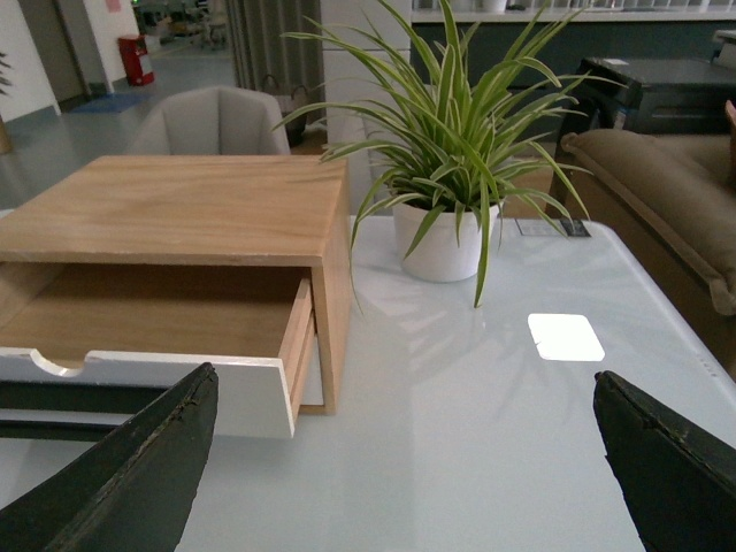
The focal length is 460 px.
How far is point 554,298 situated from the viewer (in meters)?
0.726

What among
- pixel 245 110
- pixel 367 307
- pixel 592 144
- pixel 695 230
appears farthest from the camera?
pixel 592 144

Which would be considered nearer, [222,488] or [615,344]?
[222,488]

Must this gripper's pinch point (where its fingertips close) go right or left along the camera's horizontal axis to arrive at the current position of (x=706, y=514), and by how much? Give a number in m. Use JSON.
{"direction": "right", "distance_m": 0.044}

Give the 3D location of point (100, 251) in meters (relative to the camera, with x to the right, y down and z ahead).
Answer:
(-0.240, -0.027, 0.407)

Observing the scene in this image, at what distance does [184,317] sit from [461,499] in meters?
0.325

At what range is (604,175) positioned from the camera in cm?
145.1

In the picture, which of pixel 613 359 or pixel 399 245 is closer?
pixel 613 359

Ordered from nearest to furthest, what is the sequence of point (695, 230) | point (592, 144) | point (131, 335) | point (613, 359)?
point (131, 335) → point (613, 359) → point (695, 230) → point (592, 144)

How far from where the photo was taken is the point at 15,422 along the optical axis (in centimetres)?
32.3

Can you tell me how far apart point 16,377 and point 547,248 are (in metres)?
0.810

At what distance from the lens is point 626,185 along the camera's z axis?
1.339 metres

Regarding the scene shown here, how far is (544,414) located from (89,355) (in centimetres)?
46.4

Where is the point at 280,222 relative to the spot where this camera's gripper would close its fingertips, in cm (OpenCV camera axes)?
(-9.5, -8.0, 35.1)

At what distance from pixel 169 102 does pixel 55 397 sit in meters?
1.130

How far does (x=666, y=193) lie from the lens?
119.0 cm

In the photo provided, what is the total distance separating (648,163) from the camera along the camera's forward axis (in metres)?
1.322

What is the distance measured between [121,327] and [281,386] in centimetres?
22.4

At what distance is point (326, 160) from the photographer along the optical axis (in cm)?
59.3

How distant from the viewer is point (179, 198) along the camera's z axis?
505 millimetres

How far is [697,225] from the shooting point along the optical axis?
1056mm

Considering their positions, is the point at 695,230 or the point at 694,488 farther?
the point at 695,230

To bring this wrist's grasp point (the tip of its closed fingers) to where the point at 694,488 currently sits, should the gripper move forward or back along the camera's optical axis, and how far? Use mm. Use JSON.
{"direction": "back", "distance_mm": 28}

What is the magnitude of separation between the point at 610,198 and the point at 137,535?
1590 millimetres

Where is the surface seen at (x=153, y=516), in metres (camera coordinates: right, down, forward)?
(-0.036, 0.039, 0.075)

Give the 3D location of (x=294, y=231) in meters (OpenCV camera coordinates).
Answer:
(-0.069, -0.047, 0.434)

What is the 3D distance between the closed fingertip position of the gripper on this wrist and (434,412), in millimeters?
456
